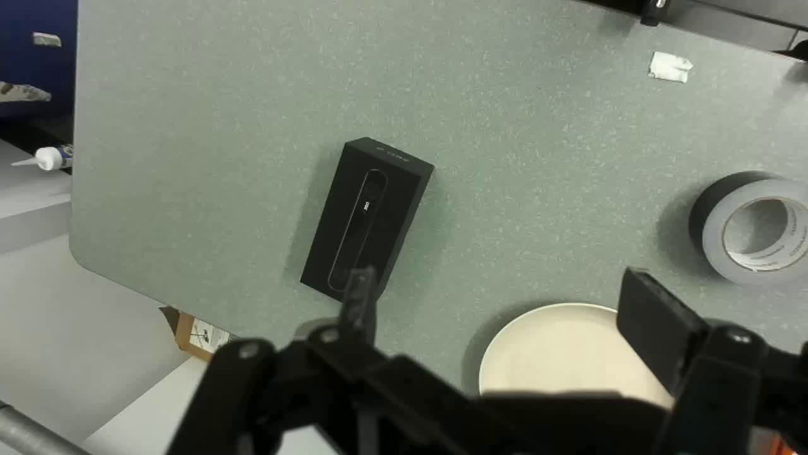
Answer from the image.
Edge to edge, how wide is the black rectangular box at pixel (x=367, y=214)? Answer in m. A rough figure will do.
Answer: 0.11
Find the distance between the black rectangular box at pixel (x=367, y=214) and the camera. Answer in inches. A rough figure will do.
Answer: 23
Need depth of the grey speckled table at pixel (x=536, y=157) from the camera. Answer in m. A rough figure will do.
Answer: 0.57
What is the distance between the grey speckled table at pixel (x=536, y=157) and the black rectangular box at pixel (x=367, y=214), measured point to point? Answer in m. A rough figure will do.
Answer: 0.22
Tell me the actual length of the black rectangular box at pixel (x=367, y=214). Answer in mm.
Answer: 214
